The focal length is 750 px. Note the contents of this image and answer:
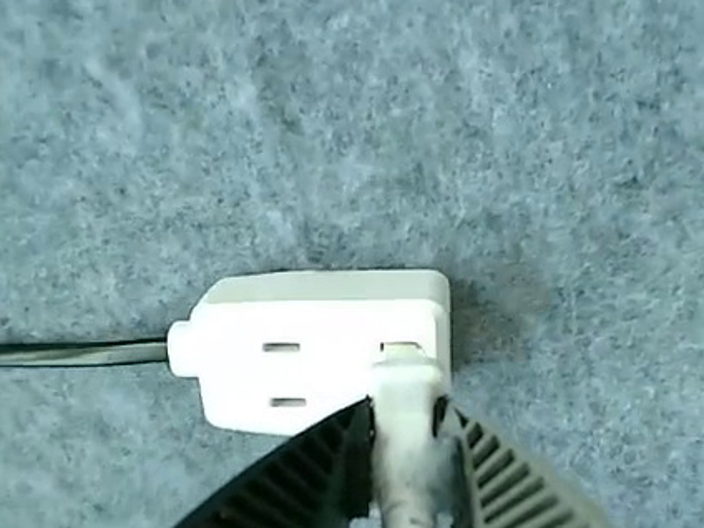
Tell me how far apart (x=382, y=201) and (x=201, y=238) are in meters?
0.038

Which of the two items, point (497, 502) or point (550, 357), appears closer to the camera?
point (497, 502)

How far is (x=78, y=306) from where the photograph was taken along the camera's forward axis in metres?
0.168

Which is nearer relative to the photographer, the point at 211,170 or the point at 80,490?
the point at 211,170

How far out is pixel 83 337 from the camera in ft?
0.562

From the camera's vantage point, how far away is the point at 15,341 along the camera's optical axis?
174 millimetres

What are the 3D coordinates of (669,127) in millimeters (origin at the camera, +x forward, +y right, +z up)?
(137, 59, 25)

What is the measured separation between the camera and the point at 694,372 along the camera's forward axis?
153 mm

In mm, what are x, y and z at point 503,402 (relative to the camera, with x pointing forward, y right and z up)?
(163, 34, -31)

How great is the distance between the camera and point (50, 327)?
0.171 m

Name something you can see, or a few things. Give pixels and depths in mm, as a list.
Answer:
- flat white outlet (306, 349): 143 mm
- white two-prong plug (409, 462): 120 mm

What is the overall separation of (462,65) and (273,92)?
0.036 m

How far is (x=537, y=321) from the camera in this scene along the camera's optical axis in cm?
15.5

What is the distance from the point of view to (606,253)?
0.147 metres

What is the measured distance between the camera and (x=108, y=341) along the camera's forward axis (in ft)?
0.560

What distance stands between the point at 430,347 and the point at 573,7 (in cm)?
6.5

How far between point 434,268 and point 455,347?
1.9cm

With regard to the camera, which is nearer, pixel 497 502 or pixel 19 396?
pixel 497 502
